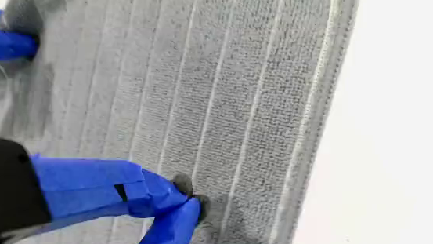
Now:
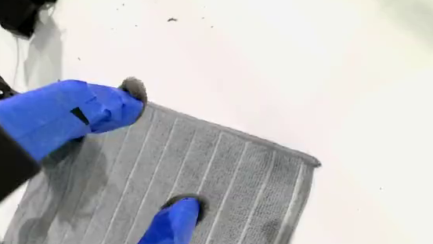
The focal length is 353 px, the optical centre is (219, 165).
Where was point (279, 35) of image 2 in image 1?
out of view
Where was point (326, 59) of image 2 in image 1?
out of view
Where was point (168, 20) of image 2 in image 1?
out of view
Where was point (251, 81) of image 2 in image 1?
out of view
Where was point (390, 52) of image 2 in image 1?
out of view
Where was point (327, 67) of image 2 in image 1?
out of view
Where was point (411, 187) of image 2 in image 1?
out of view
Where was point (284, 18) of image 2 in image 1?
out of view
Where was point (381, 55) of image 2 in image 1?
out of view
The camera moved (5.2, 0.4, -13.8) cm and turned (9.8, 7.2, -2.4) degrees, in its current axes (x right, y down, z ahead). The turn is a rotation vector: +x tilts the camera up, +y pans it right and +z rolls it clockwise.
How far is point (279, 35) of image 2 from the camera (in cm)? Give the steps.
Match in image 1: out of view, so can't triangulate
Estimated depth ≈ 26.6 cm
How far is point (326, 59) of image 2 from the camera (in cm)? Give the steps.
Match in image 1: out of view, so can't triangulate
Estimated depth ≈ 24.1 cm
